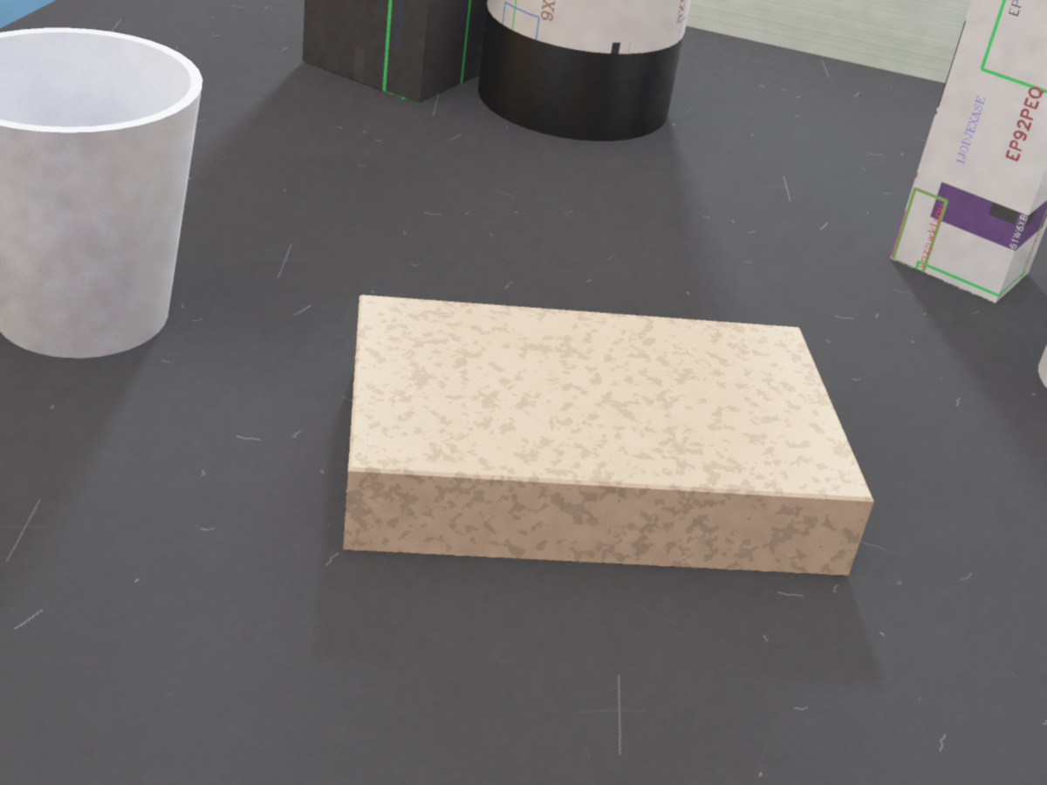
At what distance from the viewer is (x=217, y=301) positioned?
17.74 inches

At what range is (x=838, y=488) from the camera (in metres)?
0.362

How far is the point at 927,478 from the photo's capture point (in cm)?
41.9

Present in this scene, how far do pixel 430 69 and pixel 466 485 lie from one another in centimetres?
30.2

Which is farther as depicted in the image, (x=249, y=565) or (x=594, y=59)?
(x=594, y=59)

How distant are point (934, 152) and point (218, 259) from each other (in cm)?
26.4

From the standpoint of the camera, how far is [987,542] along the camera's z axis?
0.396m

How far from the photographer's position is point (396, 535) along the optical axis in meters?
0.356

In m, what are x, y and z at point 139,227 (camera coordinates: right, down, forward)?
(-0.110, -0.047, 0.394)

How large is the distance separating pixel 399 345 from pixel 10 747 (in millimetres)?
152

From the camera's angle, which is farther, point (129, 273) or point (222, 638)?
point (129, 273)

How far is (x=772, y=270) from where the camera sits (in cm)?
51.7

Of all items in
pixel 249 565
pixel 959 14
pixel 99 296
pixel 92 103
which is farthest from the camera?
pixel 959 14

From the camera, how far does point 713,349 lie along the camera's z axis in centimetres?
41.2

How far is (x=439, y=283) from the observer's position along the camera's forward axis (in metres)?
0.478

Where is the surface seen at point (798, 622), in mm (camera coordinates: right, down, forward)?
(72, 60, 358)

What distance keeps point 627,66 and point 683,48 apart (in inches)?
5.46

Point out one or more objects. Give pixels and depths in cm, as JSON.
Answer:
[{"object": "box", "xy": [596, 440], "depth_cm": 36.6}]
